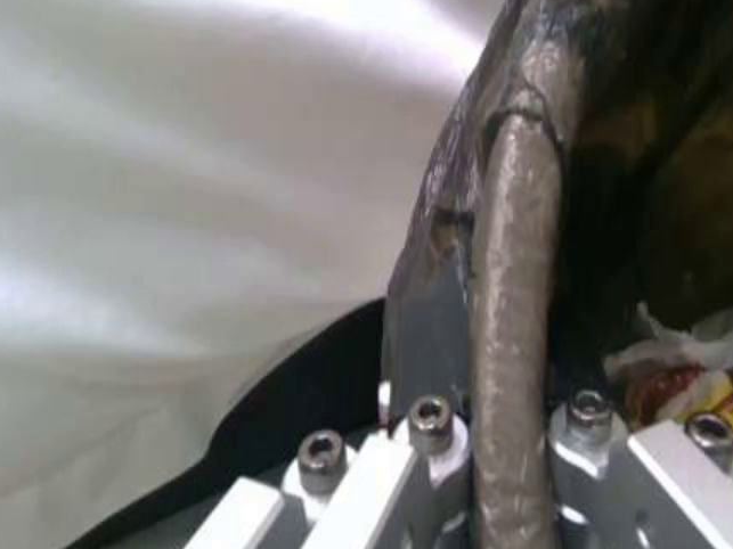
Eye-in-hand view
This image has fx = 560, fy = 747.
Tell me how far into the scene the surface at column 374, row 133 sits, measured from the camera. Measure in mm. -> Around 212 millimetres
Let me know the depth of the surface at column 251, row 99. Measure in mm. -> Around 198 millimetres
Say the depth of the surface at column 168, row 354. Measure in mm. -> Around 238 millimetres
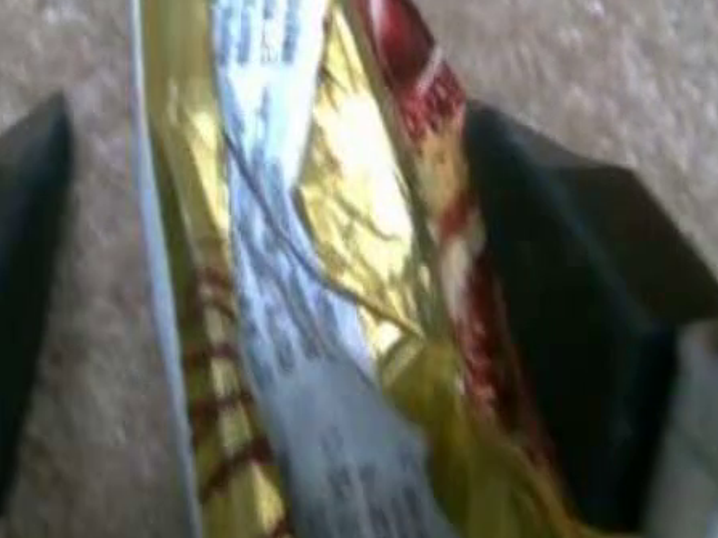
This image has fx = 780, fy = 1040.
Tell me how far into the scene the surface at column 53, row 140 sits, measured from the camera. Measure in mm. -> Around 101 millimetres
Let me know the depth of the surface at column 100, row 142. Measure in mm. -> Around 121 millimetres
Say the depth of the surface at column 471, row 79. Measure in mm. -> Around 150 millimetres
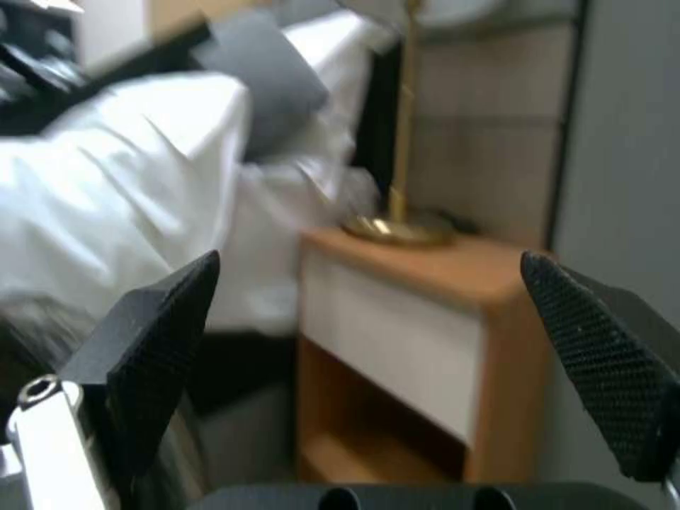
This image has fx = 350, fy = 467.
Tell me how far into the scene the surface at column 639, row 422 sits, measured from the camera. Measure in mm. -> Around 73 millimetres
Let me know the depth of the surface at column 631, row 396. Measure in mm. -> Around 74 millimetres
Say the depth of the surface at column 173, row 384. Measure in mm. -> Around 90 millimetres
